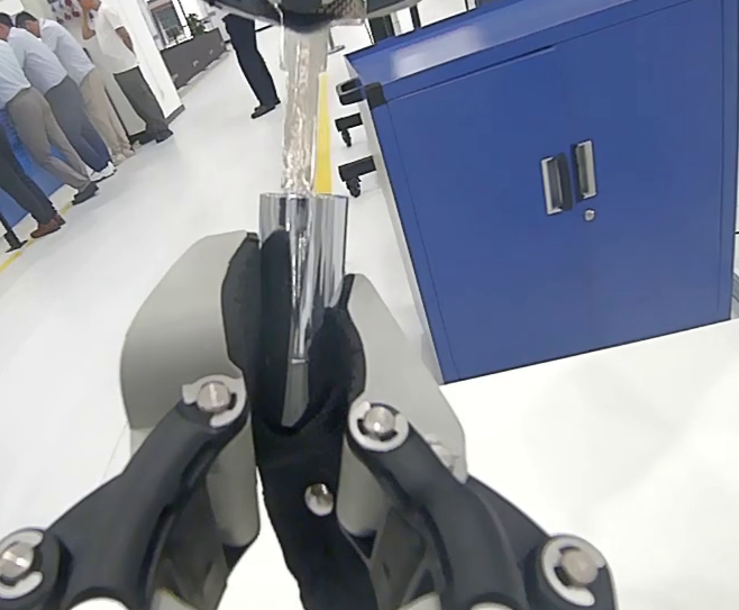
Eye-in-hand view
Under 1 meter from the camera, pixel (47, 321)?
Answer: no
Depth of the point at pixel (298, 125) from the viewer?
Answer: 0.117 meters
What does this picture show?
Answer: A robotic gripper holds a shiny metal cylinder with a clear part above it, in a bright room with a blue cabinet and several people standing in the background.
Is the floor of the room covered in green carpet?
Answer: No, it's white.
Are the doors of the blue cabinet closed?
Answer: Yes, the cabinet doors are shut.
Distance of the lock at pixel (311, 225) from the lens?
Answer: 0.113 meters
What's the distance to pixel (261, 133) from the camera position?
Answer: 4.280 meters
